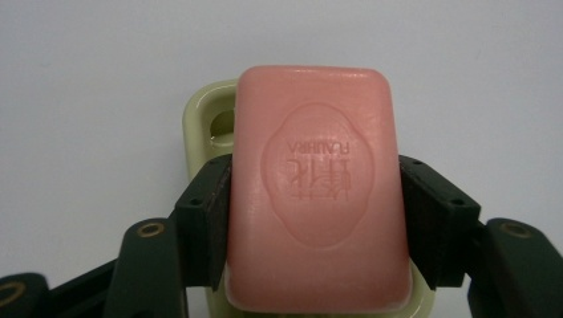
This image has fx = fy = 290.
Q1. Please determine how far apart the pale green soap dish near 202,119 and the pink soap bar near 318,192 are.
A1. 8.1 cm

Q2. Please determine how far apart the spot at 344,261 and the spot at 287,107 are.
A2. 4.3 cm

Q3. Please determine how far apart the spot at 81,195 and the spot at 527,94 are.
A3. 27.0 cm

